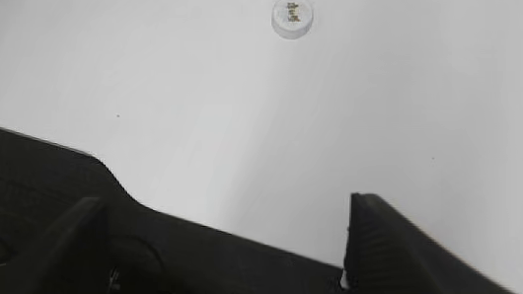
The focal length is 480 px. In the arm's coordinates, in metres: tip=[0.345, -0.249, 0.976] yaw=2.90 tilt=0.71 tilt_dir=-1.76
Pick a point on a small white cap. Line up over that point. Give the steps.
Small white cap: at (291, 17)
Spot straight below the gripper: (240, 265)
Error right in the picture ≈ 0.041 m
Error up in the picture ≈ 0.165 m
Picture right, in the arm's axes = (cos(yaw), sin(yaw)) = (cos(2.90), sin(2.90)) = (-0.971, 0.239)
Picture up, in the arm's axes = (-sin(yaw), cos(yaw)) = (-0.239, -0.971)
Move = error right × picture right + error up × picture up = 0.041 × (-0.971, 0.239) + 0.165 × (-0.239, -0.971) = (-0.079, -0.150) m
Goal = tip + move = (0.345, -0.249) + (-0.079, -0.150) = (0.266, -0.399) m
Length of the move = √((-0.079)² + (-0.150)²) = 0.170 m
Lined up to begin with (within 0.02 m)? 0.170 ≥ 0.02, so no
